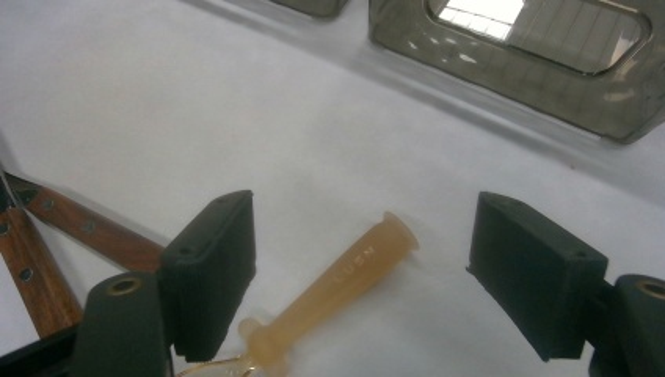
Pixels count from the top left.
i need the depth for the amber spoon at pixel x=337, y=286 About 13.7cm
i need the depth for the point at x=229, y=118 About 18.6cm
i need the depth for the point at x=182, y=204 About 16.7cm
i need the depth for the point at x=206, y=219 About 8.1cm
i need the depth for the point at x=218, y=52 About 20.6cm
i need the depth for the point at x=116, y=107 About 19.3cm
